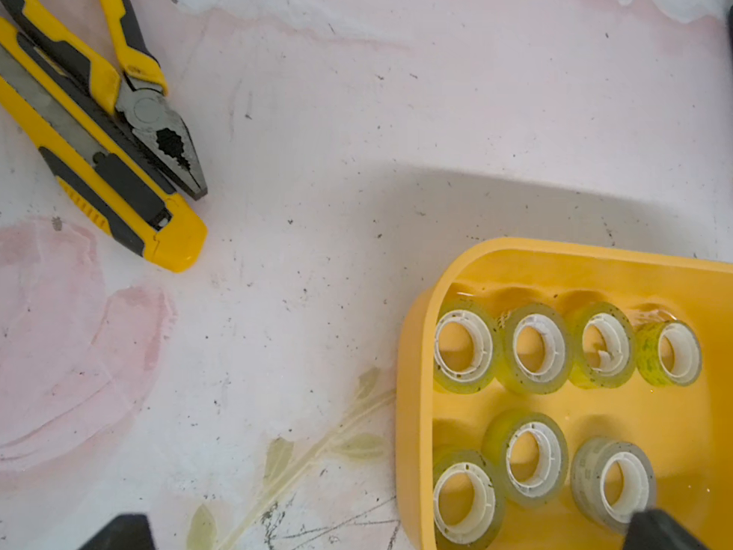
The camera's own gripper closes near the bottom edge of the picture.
Prompt: Along the gripper's pointing direction, how far is the fingertip plane from the tape roll at (605, 453)? (Unit: centimetres)
Response: I'd say 15.0 cm.

Prompt: how much to nudge the hand left or right for the tape roll at (605, 453)
(Unit: centimetres)
Response: Maybe 12.5 cm to the right.

